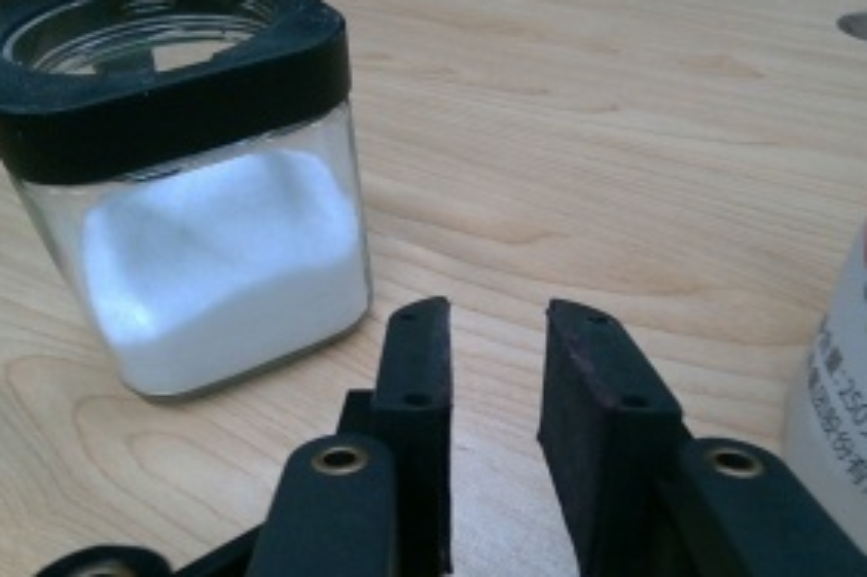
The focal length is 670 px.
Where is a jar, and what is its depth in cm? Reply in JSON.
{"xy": [155, 78], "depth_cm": 12.0}
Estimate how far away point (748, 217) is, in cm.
22.5
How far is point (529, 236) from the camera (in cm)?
22.0
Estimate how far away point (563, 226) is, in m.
0.224
